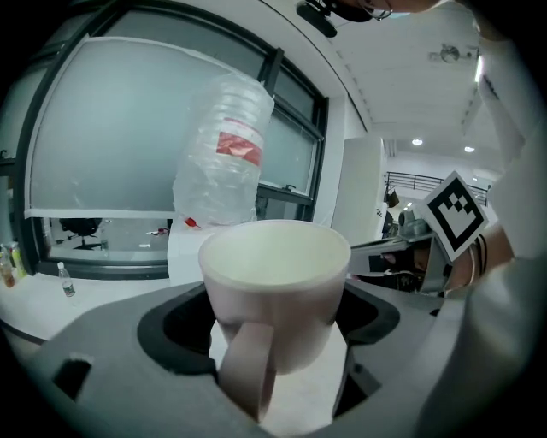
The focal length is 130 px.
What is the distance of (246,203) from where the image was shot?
1.255 ft

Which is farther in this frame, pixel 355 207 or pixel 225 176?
pixel 355 207

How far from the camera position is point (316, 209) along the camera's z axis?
4.719 ft

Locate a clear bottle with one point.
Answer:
(223, 158)

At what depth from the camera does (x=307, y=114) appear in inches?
51.23

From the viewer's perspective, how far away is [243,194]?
13.88 inches

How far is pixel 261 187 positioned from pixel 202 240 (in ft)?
2.483

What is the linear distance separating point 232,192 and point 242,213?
86 mm

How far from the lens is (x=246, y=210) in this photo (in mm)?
401

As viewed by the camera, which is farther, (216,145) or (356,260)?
(216,145)

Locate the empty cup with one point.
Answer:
(277, 265)

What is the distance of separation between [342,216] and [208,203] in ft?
4.172

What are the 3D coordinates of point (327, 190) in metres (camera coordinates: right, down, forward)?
(0.602, -0.312, 1.340)

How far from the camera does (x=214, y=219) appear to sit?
32.5 cm

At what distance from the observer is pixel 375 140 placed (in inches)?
36.99

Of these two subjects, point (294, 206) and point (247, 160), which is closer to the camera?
point (247, 160)

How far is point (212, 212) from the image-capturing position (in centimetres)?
31.4

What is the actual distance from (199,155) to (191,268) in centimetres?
25.7

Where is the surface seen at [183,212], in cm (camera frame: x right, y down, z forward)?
(-23.8, -1.6, 30.2)
